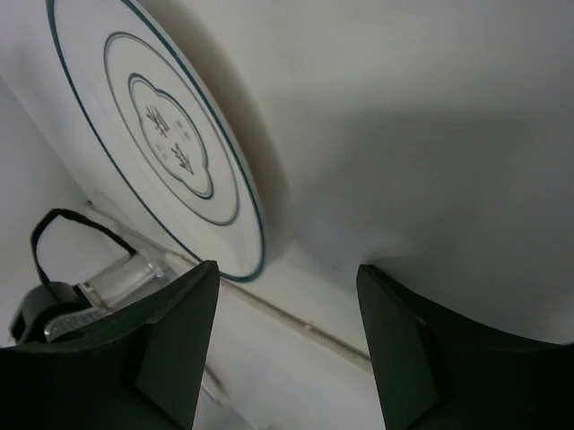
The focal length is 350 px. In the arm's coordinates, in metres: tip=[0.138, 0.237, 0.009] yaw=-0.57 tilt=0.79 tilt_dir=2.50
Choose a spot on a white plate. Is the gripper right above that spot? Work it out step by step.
White plate: pixel (158, 124)
Spot straight below the gripper: (316, 245)
Offset right in the image: about -0.113 m
Offset up in the image: about 0.018 m
Image right, in the arm's axes = (cos(yaw), sin(yaw)) = (cos(-0.57), sin(-0.57)) = (0.842, -0.540)
Image up, in the arm's axes = (-sin(yaw), cos(yaw)) = (0.540, 0.842)
Move = offset right * image right + offset up * image up = -0.113 * (0.842, -0.540) + 0.018 * (0.540, 0.842) = (-0.085, 0.076) m
Target = tip + move = (0.138, 0.237) + (-0.085, 0.076) = (0.053, 0.313) m
Distance to move = sqrt((-0.085)^2 + 0.076^2) = 0.114 m
Lined up (within 0.02 m)? 0.114 >= 0.02, so no
